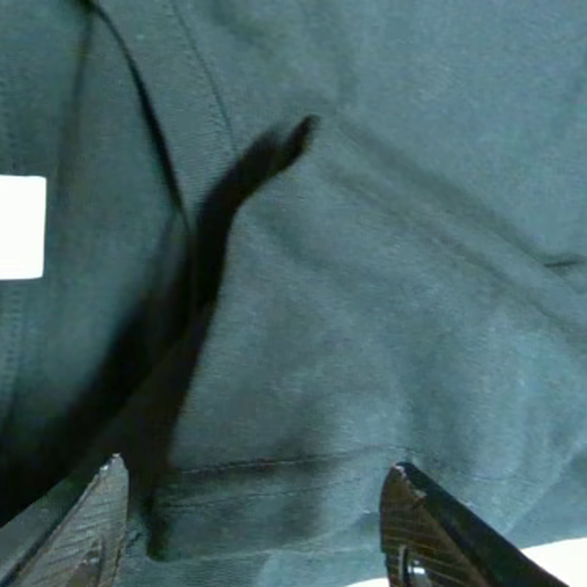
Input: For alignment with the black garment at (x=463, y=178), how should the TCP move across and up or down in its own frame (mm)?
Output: Adjust 73 millimetres to the right and 27 millimetres up.
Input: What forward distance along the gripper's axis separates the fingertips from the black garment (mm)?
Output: Close to 115 millimetres.
